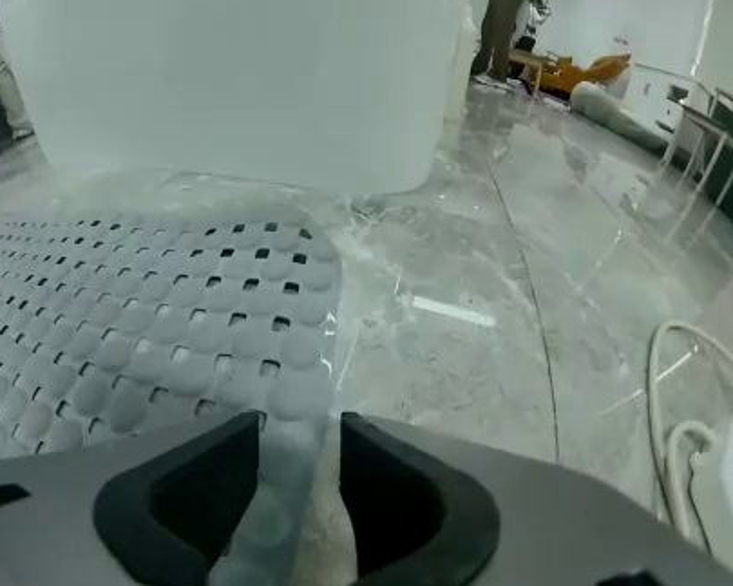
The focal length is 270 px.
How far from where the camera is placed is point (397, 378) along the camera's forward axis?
0.150 meters

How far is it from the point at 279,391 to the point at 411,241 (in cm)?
16.5

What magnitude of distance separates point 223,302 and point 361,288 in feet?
0.306

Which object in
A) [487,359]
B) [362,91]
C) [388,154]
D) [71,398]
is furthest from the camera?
[388,154]

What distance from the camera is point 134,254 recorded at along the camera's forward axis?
0.134 meters

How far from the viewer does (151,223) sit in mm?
158

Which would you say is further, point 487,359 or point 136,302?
point 487,359

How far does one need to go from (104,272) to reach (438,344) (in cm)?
21.5

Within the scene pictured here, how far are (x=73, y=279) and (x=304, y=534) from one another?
0.202m

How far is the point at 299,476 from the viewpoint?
0.107 metres

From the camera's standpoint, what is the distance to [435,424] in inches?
5.35

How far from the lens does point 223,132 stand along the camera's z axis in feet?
0.780

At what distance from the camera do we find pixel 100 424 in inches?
3.26

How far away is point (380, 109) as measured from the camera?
0.710 ft

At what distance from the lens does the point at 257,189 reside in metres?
0.263

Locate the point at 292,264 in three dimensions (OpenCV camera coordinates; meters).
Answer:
(-0.051, -0.019, 0.182)

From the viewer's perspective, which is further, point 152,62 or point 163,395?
point 152,62

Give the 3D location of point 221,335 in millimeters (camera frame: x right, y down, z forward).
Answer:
(-70, 22, 121)

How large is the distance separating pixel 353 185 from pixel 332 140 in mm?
51

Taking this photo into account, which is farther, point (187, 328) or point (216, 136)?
point (216, 136)

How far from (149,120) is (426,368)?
0.393 metres

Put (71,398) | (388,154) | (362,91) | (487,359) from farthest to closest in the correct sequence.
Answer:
(388,154), (362,91), (487,359), (71,398)

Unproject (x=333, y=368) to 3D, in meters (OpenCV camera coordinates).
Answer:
(-0.017, 0.041, 0.147)
